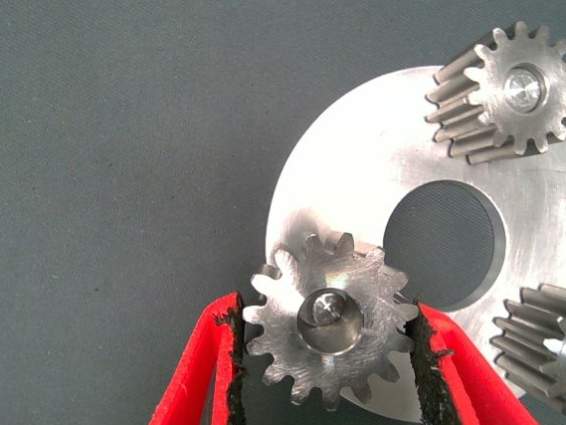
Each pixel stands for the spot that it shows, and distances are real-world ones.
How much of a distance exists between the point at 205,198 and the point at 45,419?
0.100 metres

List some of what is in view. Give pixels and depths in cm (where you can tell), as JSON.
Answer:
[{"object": "smaller gear", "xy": [329, 317], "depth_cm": 9.2}, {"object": "silver ring plate", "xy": [337, 169]}]

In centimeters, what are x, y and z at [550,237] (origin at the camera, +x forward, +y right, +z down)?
(15.4, 10.9, 1.0)

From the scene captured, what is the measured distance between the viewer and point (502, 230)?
0.154 metres

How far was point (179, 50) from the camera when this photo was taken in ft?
0.475

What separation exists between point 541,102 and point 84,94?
157mm

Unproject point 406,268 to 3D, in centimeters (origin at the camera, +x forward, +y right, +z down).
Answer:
(15.4, 4.9, 2.2)

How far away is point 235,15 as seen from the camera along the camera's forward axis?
5.80 inches

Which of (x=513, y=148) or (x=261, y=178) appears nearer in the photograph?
(x=513, y=148)

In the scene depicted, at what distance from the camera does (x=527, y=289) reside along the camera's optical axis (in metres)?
0.150

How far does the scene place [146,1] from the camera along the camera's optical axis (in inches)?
5.65

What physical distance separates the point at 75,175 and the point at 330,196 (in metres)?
0.093

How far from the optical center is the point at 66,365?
141 millimetres

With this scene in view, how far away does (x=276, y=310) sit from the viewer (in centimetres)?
8.7

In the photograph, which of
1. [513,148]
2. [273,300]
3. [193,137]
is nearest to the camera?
[273,300]

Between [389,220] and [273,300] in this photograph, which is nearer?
[273,300]

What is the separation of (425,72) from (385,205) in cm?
5.3

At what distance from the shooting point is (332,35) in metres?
0.151
